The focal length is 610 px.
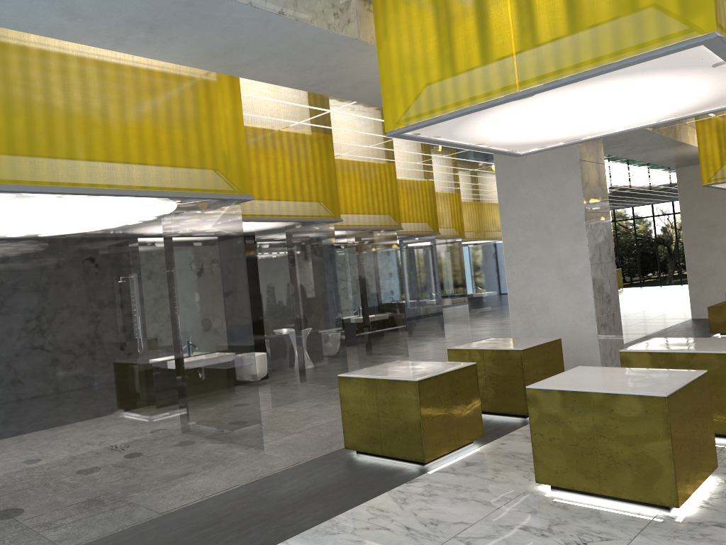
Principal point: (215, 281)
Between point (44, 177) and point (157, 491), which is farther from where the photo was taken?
point (157, 491)

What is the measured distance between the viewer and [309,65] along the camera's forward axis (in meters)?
8.02

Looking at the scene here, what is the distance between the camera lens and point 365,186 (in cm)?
1745

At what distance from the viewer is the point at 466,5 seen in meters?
6.26

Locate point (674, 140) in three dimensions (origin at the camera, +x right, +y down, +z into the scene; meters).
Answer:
(12.16, -3.73, 16.02)

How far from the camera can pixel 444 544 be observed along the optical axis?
18.2 ft

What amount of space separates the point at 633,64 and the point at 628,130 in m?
3.39

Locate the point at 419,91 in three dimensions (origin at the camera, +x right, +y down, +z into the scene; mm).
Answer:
(2270, -2110, 6731)

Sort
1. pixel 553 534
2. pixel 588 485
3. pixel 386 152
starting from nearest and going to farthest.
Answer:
pixel 553 534 < pixel 588 485 < pixel 386 152

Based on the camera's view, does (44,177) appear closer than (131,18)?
No

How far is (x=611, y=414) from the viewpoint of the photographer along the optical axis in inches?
236

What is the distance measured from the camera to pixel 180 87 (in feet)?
28.4

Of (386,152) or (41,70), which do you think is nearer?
(41,70)

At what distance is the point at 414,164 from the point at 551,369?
401 inches

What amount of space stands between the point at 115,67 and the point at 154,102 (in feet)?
2.28

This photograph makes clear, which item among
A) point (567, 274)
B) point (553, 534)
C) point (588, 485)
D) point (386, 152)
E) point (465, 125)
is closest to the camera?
point (553, 534)

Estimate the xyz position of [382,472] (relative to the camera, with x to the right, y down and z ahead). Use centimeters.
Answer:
(212, 244, 773)

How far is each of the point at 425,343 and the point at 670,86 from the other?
15.9 meters

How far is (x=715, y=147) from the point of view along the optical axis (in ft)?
52.8

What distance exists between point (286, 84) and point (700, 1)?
4832mm

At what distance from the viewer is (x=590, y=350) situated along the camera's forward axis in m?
11.6

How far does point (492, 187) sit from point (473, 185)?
5.89 ft

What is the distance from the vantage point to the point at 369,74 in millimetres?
8597
